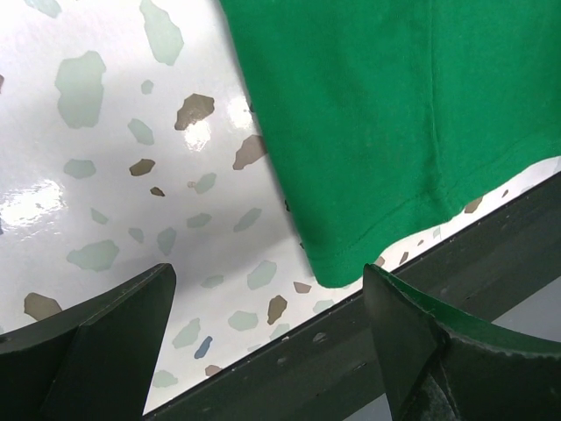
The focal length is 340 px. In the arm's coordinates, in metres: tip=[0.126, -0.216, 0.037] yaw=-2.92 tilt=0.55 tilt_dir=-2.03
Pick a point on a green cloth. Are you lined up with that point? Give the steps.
Green cloth: at (400, 109)
Spot straight below the gripper: (247, 238)
Gap right in the image ≈ 0.083 m
Gap up in the image ≈ 0.061 m
Image right, in the arm's axes = (cos(yaw), sin(yaw)) = (cos(-2.92), sin(-2.92)) = (-0.976, -0.220)
Image up, in the arm's axes = (-sin(yaw), cos(yaw)) = (0.220, -0.976)
Move = gap right × image right + gap up × image up = 0.083 × (-0.976, -0.220) + 0.061 × (0.220, -0.976) = (-0.068, -0.078) m
New position = tip + move = (0.126, -0.216) + (-0.068, -0.078) = (0.058, -0.294) m
Distance to move = √((-0.068)² + (-0.078)²) = 0.103 m
Lined up (within 0.02 m)? 0.103 ≥ 0.02, so no
